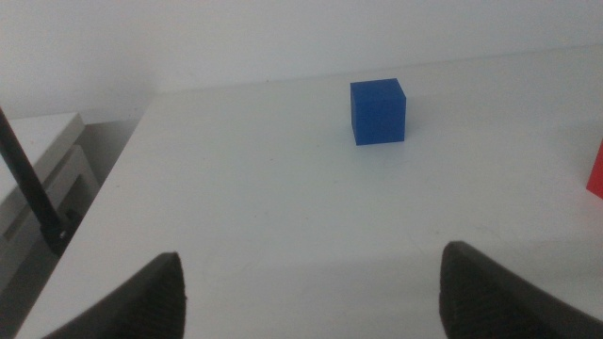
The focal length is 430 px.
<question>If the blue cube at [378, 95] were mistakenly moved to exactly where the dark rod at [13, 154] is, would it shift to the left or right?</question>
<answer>left</answer>
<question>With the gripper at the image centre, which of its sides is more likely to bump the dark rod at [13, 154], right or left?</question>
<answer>left</answer>
